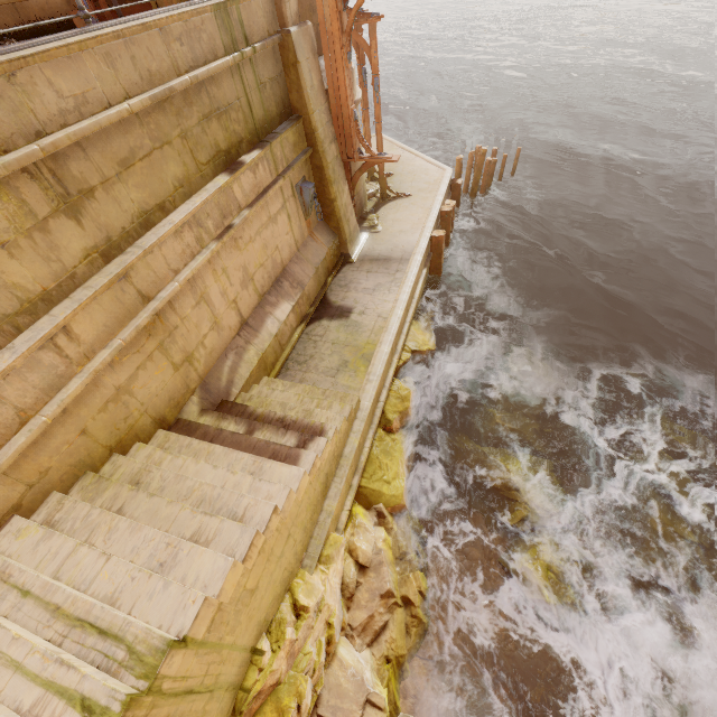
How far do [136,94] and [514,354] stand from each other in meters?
10.5

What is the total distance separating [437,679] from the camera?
18.9 ft

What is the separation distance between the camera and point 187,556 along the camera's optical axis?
3760 mm

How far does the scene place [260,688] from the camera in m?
4.36

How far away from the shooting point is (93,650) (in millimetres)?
2994

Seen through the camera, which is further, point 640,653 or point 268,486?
point 640,653

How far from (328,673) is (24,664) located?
391 centimetres

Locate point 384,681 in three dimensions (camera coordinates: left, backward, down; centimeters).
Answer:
(-40, -551, 497)

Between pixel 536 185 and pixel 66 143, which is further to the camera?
pixel 536 185

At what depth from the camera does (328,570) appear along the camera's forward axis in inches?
227

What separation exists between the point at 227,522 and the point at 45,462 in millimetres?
2346

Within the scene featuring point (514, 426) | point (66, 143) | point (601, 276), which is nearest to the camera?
point (66, 143)

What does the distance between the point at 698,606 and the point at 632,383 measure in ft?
17.6

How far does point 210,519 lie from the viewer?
4184 mm

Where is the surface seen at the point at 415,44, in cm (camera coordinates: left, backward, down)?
(-697, -4419, -3873)

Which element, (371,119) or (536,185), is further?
(371,119)

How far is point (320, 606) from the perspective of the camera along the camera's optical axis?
5320mm

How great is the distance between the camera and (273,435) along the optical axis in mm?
5988

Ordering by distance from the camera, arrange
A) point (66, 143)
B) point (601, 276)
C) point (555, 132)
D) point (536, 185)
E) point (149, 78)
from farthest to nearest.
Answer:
point (555, 132)
point (536, 185)
point (601, 276)
point (149, 78)
point (66, 143)

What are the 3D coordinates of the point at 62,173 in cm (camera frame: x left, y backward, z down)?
(343, -415, -215)

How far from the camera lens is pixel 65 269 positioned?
435 cm

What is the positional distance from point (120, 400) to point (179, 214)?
2.95 meters

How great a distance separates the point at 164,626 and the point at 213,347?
4.57 metres
